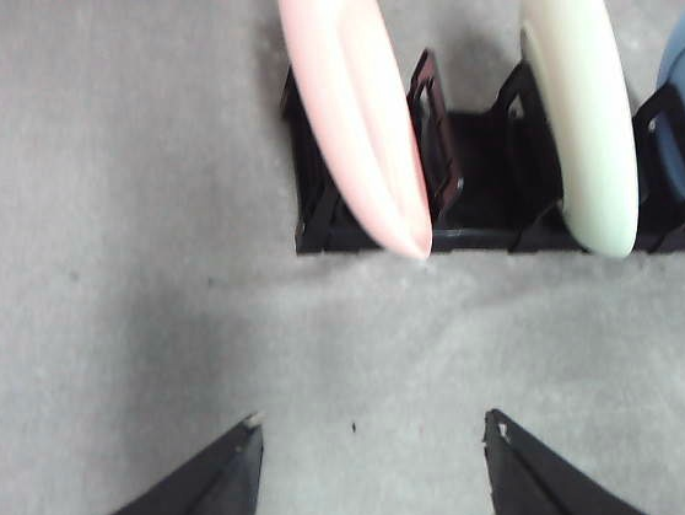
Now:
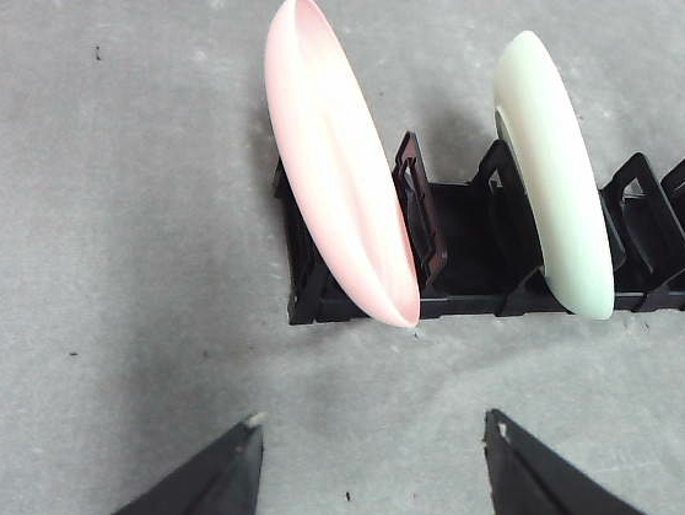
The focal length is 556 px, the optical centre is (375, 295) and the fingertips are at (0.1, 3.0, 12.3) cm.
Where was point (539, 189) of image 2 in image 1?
[565, 115]
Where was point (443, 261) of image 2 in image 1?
[458, 191]
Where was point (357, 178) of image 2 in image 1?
[372, 101]
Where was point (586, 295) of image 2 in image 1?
[605, 233]
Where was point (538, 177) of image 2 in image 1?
[565, 101]
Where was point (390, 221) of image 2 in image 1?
[404, 149]
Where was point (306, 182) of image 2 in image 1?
[320, 105]
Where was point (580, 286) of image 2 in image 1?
[600, 223]
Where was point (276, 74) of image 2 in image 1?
out of view
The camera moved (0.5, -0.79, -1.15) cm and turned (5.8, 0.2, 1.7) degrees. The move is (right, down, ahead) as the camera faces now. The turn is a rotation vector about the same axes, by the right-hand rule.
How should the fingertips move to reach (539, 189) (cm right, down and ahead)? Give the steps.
In image 1: (565, 115)
Lens distortion: small
Without the rotation = (565, 115) rotated by (-5.8, -0.2, -1.7) degrees = (553, 170)
Parallax in y = 170 - 189 = -19 px
Pixels from centre = 170 - 295 = -125 px
Depth = (focal length · move down - pixels from centre · move ahead) / parallax = (556 · (-0.79) - (-125) · (-1.15)) / (-19) = (-439.24 - 143.75) / (-19) = -582.99 / (-19) = 30.7 cm
Right of the camera = (x - centre x) · depth / focal length = (539 - 375) · 30.7 / 556 = 9.1 cm
Down from the camera = (y - centre y) · depth / focal length = (189 - 295) · 30.7 / 556 = -5.9 cm
From the fingertips = (right, down, depth) - fingertips = (9.1, -5.9, 30.7) - (0.1, 3.0, 12.3) = (9.0, -8.9, 18.4) cm
Between the fingers? no
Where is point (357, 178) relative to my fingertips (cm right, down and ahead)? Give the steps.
In image 1: (372, 101)
Lens distortion: small
Without the rotation = (372, 101) rotated by (-5.8, -0.2, -1.7) degrees = (365, 162)
Parallax in y = 162 - 178 = -16 px
Pixels from centre = 162 - 295 = -133 px
Depth = (focal length · move down - pixels from centre · move ahead) / parallax = (556 · (-0.79) - (-133) · (-1.15)) / (-16) = (-439.24 - 152.95) / (-16) = -592.19 / (-16) = 37.0 cm
Right of the camera = (x - centre x) · depth / focal length = (357 - 375) · 37.0 / 556 = -1.2 cm
Down from the camera = (y - centre y) · depth / focal length = (178 - 295) · 37.0 / 556 = -7.8 cm
From the fingertips = (right, down, depth) - fingertips = (-1.2, -7.8, 37.0) - (0.1, 3.0, 12.3) = (-1.3, -10.8, 24.7) cm
Between the fingers? no
